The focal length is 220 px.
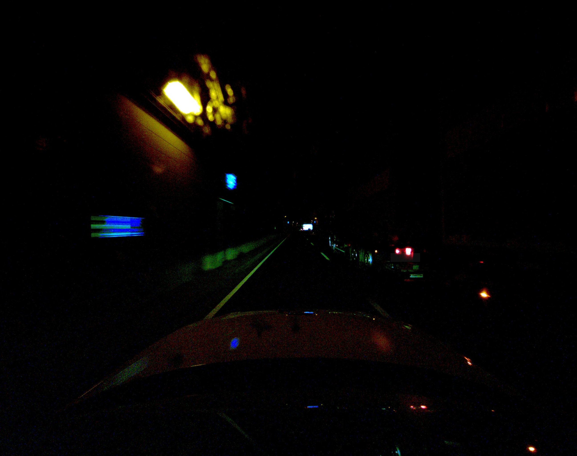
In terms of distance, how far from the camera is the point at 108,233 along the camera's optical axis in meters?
3.14

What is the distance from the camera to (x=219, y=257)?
7783 mm

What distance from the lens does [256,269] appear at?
8068 millimetres

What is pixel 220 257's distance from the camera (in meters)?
7.85

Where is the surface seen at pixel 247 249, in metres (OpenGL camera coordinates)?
(-2.52, -1.25, -12.17)

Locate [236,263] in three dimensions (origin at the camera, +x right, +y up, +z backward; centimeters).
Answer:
(-214, -140, -825)

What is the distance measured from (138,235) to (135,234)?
0.04 metres

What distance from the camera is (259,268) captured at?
8.22 metres

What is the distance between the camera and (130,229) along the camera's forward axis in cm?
358

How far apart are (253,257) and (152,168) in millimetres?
6481

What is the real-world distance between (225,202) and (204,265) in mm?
2970

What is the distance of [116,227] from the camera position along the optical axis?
330cm

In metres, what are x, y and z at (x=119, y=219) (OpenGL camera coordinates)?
(-2.68, 0.11, -3.35)

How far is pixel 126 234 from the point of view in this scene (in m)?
3.49

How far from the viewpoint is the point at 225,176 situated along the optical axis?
8.53 metres
